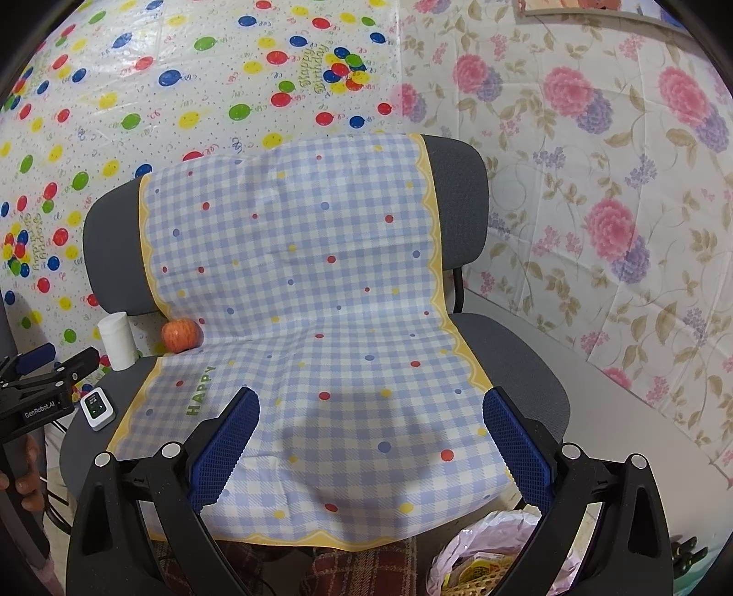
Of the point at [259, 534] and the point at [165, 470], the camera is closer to the point at [165, 470].
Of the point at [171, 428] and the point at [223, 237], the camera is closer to the point at [171, 428].
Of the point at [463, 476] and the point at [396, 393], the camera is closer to the point at [463, 476].
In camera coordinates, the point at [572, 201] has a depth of 41 cm.
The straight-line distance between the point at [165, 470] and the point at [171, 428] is 36 cm.
